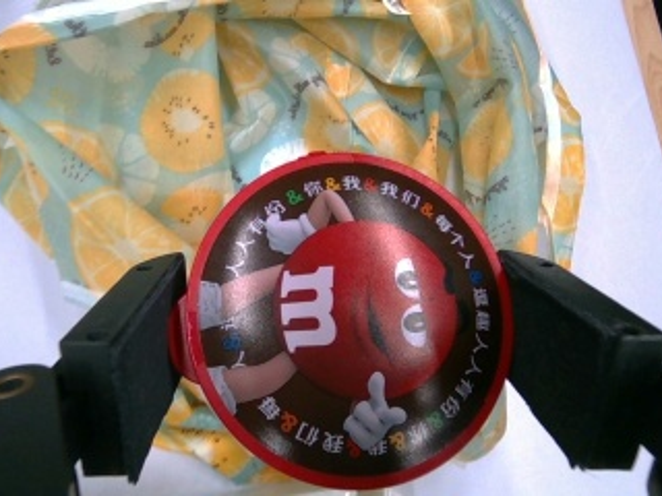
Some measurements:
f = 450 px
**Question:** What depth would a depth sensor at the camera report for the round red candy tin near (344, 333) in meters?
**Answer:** 0.084 meters

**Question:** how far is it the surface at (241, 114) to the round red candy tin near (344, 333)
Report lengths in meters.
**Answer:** 0.184 meters

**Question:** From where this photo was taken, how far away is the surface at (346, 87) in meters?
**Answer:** 0.250 meters

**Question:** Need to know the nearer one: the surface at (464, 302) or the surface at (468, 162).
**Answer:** the surface at (464, 302)

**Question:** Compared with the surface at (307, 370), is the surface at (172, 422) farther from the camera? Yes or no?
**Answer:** yes

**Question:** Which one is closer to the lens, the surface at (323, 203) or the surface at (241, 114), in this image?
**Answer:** the surface at (323, 203)

